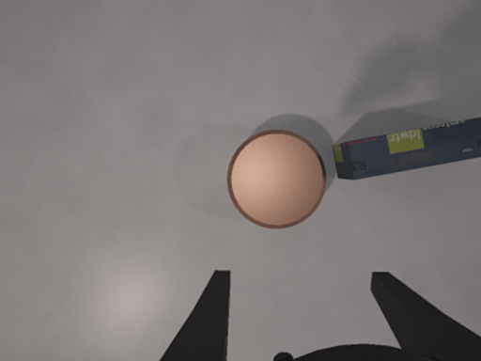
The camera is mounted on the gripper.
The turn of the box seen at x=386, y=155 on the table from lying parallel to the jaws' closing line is 11 degrees.
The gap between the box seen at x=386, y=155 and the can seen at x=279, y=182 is 1.6 centimetres.
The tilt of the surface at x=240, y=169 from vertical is 90 degrees.
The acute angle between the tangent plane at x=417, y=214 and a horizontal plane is 0 degrees.
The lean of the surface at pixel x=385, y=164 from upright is 90 degrees.
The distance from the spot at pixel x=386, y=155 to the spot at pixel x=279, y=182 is 8.8 centimetres.
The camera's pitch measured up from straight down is 2 degrees.
